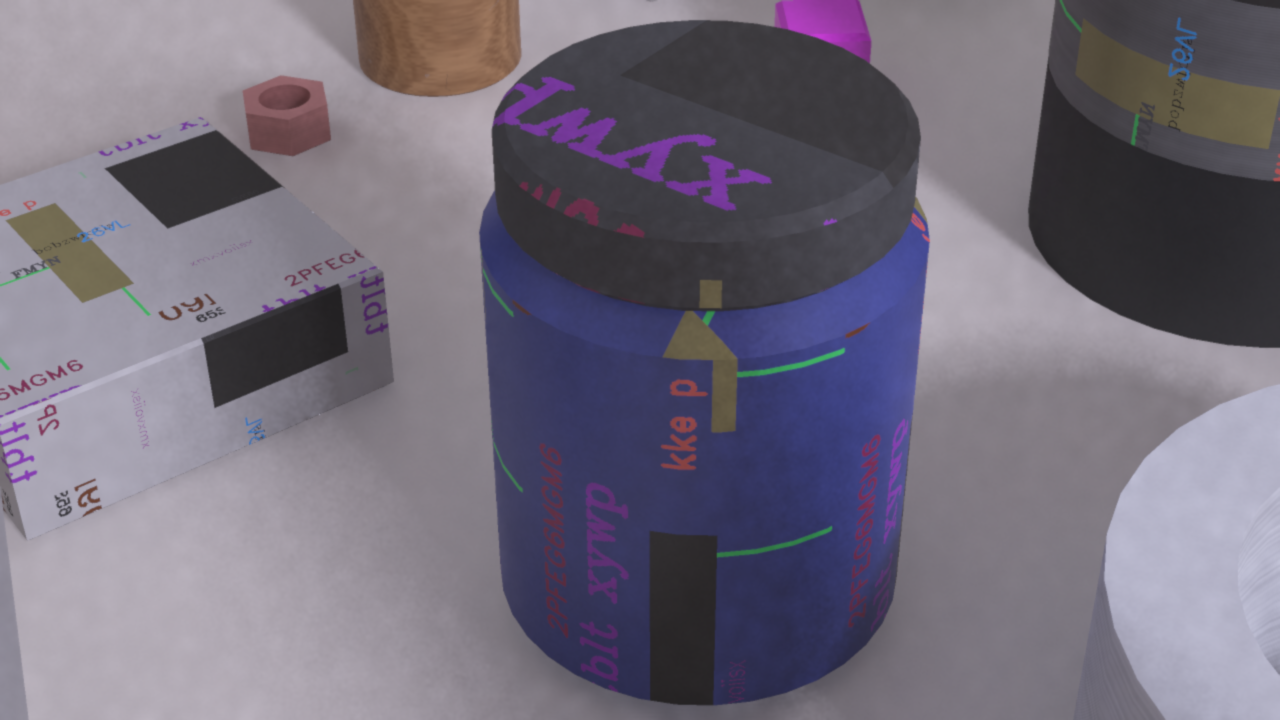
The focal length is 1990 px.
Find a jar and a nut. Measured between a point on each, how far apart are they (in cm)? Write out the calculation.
Jar: at (702, 355), depth ≈ 28.0 cm
Nut: at (287, 115), depth ≈ 46.8 cm
Offset in the image plane ≈ 10.8 cm
Depth offset = 46.8 − 28.0 = 18.8 cm
Straight-line distance = √(offset in the image plane² + depth offset²) = √(10.8² + 18.8²) = 21.7 cm
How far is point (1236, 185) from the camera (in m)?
0.389
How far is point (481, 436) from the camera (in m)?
0.387
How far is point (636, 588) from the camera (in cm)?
30.9
